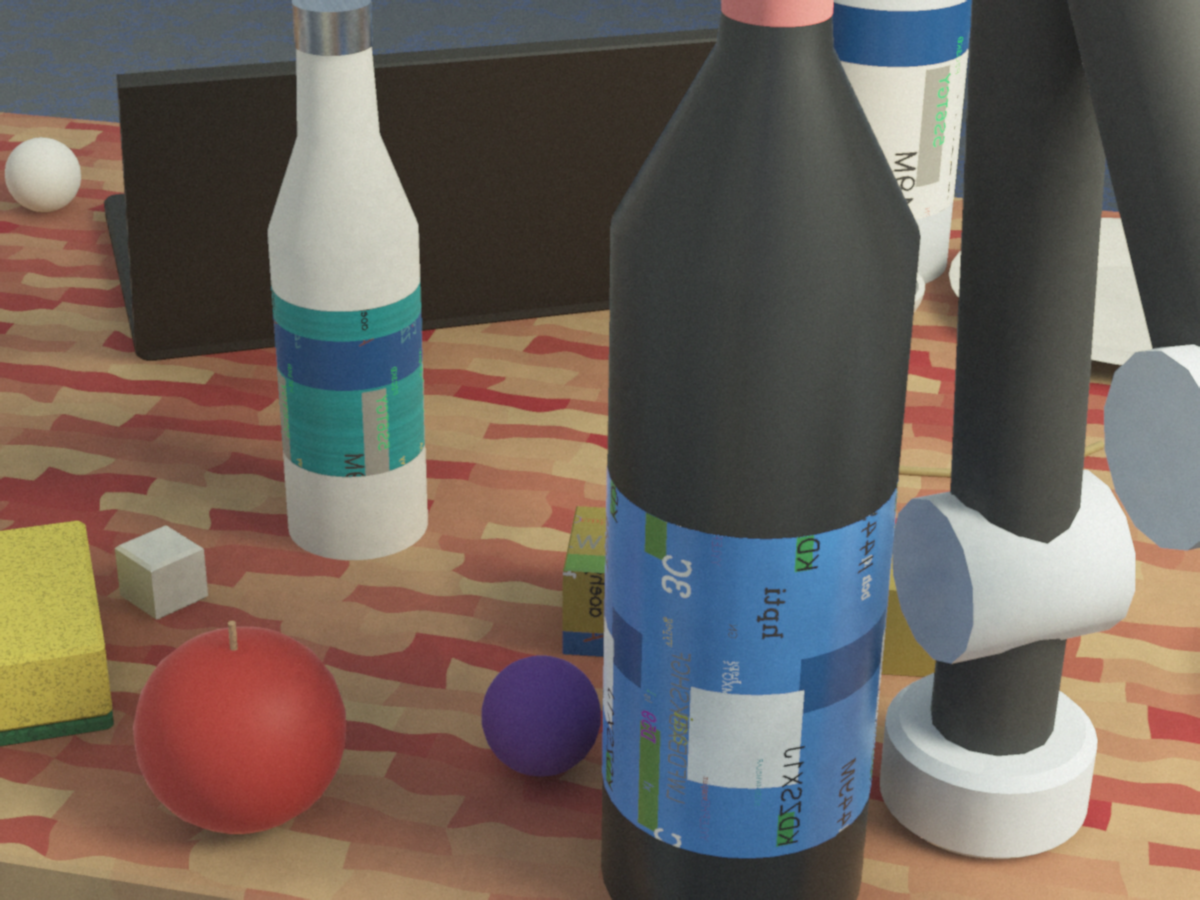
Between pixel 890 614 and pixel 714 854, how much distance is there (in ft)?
0.572

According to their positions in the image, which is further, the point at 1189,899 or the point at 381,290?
the point at 381,290

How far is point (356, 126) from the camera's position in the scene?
31.33 inches

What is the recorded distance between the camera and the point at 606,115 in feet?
3.164

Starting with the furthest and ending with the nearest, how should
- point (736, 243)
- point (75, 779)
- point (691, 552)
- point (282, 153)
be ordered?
1. point (282, 153)
2. point (75, 779)
3. point (691, 552)
4. point (736, 243)

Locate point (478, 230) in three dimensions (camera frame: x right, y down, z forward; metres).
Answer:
(-0.060, -0.108, 1.012)

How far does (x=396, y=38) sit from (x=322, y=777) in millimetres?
3844

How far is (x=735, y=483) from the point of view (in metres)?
0.578

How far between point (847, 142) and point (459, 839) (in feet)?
0.948

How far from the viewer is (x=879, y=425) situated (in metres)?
0.585

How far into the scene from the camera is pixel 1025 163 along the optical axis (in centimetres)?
61.2

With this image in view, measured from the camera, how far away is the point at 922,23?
1.053 meters

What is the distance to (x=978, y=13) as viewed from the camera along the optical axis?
23.96 inches

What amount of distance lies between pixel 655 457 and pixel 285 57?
3.830 m

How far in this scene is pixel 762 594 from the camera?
594 mm

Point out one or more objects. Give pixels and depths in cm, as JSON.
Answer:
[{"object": "bottle", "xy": [346, 306], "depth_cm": 81.3}, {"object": "ball", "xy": [42, 174], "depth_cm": 118.0}]

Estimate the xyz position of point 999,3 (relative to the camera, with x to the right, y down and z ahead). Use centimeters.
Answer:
(11.6, -13.0, 59.9)

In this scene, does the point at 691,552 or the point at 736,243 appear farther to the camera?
the point at 691,552
